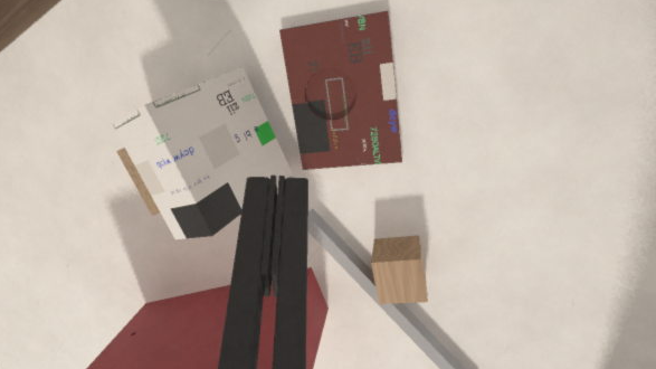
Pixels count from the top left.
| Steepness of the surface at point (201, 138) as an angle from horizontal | 66 degrees |
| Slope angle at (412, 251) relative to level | 90 degrees |
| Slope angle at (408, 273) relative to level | 0 degrees |
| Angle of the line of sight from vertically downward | 24 degrees |
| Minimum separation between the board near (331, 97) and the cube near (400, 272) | 7cm |
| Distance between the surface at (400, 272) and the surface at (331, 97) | 15cm |
